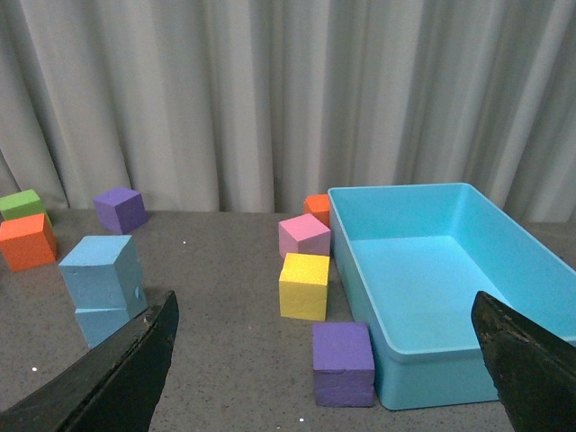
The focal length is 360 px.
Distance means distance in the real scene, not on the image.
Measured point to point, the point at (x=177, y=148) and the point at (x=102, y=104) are 15.0 centimetres apart.
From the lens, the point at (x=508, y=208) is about 74.2 centimetres away.
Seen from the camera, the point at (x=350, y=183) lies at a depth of 75.4 centimetres.
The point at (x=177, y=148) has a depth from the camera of 65.4 centimetres.
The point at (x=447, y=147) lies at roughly 67.7 centimetres from the camera.
